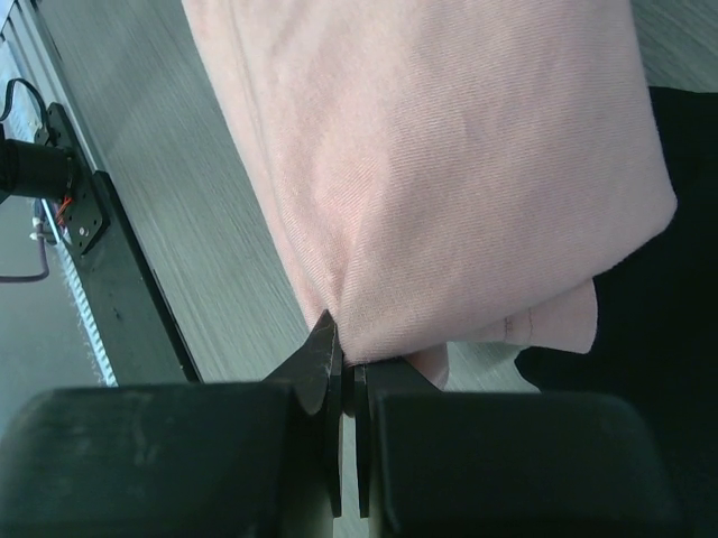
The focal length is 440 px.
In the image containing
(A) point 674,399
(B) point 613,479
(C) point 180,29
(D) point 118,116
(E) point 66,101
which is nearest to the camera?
(B) point 613,479

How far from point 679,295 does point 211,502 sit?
0.782ft

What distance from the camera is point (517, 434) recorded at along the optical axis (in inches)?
1.30

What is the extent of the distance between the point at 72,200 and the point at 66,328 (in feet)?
0.522

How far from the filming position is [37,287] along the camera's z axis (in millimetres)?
579

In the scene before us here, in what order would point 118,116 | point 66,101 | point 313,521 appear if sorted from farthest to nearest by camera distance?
point 66,101 > point 118,116 > point 313,521

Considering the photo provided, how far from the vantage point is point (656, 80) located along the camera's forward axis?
222mm

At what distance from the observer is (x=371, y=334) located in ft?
0.332

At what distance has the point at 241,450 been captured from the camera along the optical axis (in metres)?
0.032

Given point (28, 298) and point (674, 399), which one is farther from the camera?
point (28, 298)

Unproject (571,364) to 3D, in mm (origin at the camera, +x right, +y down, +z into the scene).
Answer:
(112, 51, 232)

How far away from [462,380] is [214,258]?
24.6 cm

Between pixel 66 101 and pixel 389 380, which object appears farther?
pixel 66 101

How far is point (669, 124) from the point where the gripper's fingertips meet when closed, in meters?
0.182

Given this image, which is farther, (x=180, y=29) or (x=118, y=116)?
(x=118, y=116)

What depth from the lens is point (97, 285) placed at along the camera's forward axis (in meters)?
0.501

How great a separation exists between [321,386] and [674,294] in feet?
0.656

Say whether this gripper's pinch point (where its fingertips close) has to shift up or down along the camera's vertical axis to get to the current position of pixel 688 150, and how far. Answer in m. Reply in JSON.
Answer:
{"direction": "up", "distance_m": 0.072}

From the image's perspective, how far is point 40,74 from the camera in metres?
0.575

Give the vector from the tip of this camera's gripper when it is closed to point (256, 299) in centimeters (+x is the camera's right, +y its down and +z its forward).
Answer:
(-8.6, 0.9, 22.3)

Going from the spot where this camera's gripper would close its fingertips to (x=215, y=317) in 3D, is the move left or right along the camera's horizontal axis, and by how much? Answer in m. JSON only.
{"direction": "left", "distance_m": 0.129}

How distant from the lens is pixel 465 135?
0.351ft

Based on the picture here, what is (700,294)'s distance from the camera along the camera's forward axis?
7.92 inches

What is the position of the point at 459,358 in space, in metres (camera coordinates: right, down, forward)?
(0.063, 0.057, 0.279)

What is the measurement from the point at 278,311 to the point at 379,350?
10.55 inches

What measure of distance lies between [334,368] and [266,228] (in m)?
0.287

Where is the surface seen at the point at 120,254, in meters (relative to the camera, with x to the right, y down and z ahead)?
(-0.263, -0.015, 0.478)
